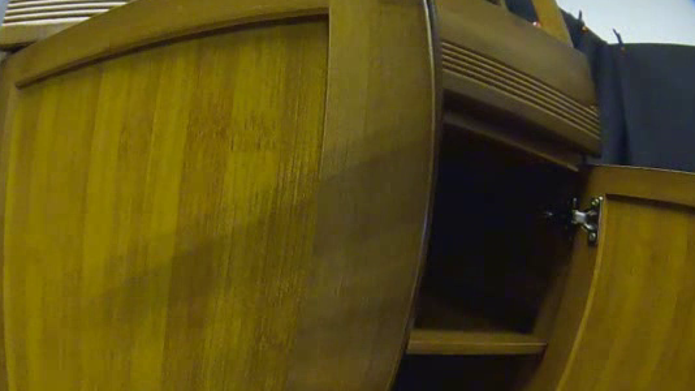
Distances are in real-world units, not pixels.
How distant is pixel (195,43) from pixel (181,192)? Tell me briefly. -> It's about 5.1 cm.
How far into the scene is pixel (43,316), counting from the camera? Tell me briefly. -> 10.9 cm.
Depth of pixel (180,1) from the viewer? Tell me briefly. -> 10.8 cm, roughly.
